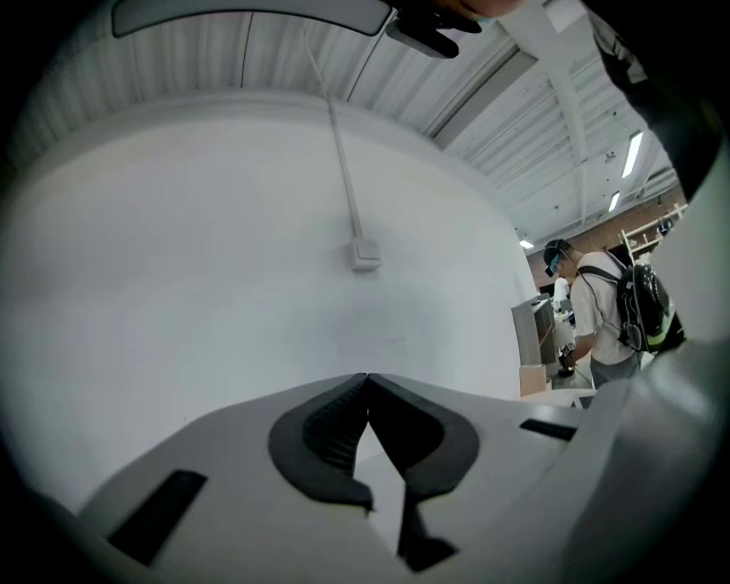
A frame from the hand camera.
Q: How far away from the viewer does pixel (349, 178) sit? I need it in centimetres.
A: 58 centimetres
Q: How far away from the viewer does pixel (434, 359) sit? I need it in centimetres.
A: 53 centimetres
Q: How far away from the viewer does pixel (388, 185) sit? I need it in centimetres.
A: 66 centimetres
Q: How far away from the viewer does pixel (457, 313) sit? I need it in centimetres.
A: 64 centimetres
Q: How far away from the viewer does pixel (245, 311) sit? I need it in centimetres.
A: 34 centimetres
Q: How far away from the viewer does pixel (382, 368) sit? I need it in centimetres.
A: 45 centimetres
